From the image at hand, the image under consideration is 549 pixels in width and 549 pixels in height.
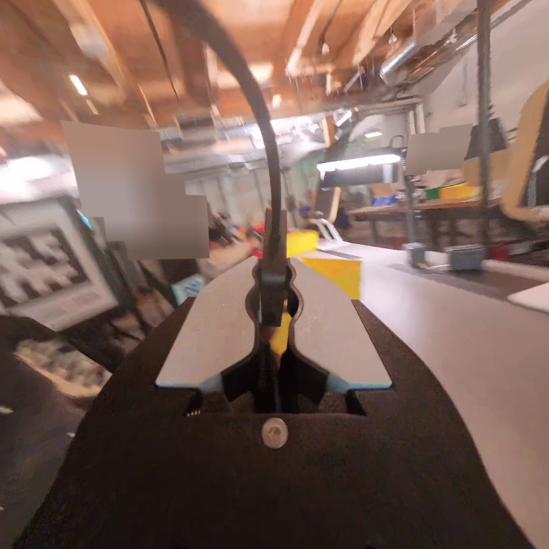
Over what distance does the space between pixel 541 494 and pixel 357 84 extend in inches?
244.99

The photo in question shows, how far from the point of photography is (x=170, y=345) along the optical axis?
7.4 cm

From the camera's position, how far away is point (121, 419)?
55mm

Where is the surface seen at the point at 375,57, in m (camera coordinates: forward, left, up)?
(4.432, -1.951, 4.168)

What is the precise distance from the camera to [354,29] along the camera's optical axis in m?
3.717

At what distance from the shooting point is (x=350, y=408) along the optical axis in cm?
6.2

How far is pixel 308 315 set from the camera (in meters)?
0.087

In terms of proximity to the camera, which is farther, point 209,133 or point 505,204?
point 209,133

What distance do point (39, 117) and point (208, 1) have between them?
3458 mm

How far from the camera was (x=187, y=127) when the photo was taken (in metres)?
4.095

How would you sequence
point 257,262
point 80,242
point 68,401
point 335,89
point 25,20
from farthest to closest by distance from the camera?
point 335,89
point 25,20
point 80,242
point 68,401
point 257,262

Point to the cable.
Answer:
(267,119)

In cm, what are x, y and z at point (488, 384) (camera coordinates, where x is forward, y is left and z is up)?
(28.4, -26.4, -13.6)

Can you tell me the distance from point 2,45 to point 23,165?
170.3cm

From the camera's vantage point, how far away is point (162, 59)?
3405mm

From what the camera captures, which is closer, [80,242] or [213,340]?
[213,340]

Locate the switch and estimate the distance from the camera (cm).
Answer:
(272, 285), 11.5 cm

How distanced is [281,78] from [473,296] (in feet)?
16.273

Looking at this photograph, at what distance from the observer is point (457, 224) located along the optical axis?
2.196m
